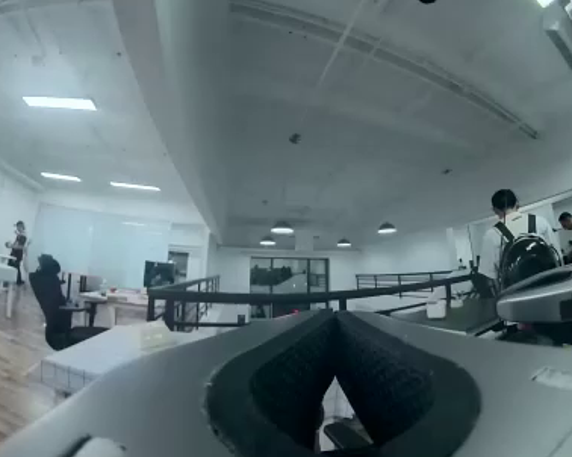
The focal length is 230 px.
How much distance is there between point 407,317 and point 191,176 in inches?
101.97

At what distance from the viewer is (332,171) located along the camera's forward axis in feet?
15.728

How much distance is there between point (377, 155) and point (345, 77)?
2.072 meters

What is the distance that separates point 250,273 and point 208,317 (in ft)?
6.773

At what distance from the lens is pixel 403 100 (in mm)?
2584

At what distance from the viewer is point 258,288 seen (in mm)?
6626

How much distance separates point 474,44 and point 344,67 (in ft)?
5.059

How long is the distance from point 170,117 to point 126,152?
13.537ft

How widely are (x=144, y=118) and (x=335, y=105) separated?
10.269ft

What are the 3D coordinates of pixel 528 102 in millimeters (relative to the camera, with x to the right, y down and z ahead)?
(3654, -1801, 1933)

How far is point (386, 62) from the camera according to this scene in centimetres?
189.2

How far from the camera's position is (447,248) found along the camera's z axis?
473.4 cm

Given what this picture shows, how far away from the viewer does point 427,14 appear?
1.286 meters

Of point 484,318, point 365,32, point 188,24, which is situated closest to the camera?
point 188,24

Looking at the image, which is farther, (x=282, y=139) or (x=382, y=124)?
(x=282, y=139)

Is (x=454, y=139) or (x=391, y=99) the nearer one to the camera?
(x=391, y=99)

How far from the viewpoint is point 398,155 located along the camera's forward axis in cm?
404.6

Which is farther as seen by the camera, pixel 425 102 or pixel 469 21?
pixel 425 102

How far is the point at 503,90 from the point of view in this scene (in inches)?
74.67

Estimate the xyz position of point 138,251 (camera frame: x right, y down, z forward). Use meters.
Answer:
(-3.717, 0.675, 5.490)

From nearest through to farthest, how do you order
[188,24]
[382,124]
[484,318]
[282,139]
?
[188,24] → [484,318] → [382,124] → [282,139]

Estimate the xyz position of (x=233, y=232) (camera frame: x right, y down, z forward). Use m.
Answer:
(-1.571, 0.130, 6.965)

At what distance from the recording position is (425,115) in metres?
2.814
